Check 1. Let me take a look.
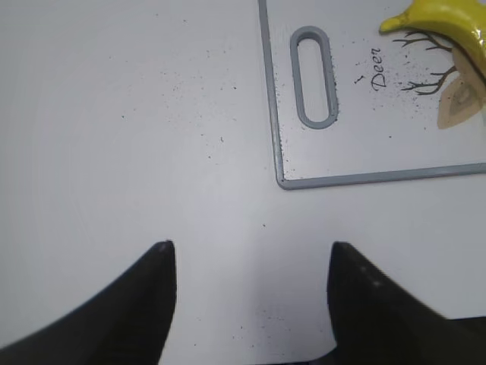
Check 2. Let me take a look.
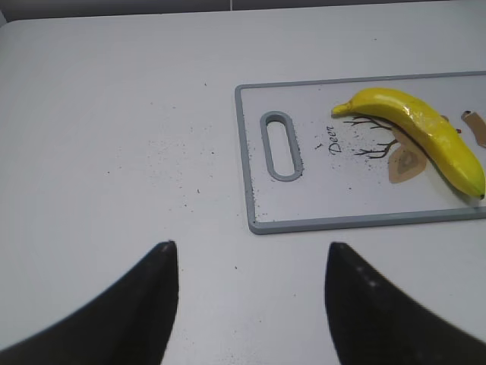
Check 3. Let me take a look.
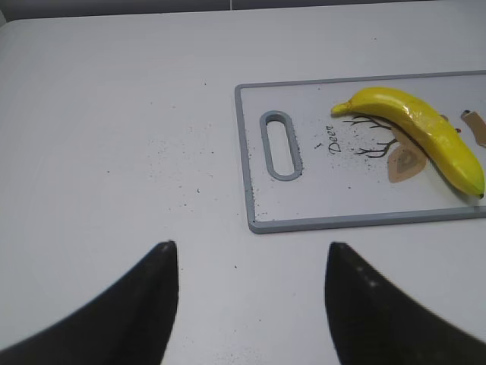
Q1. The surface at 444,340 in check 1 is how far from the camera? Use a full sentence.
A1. The surface at 444,340 in check 1 has a depth from the camera of 7 centimeters.

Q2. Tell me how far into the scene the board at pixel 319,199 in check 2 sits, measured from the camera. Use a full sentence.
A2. From the look of it, the board at pixel 319,199 in check 2 is 39 centimeters from the camera.

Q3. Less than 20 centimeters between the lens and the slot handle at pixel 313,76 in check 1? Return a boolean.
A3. False

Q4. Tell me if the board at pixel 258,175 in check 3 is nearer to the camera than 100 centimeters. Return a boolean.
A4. True

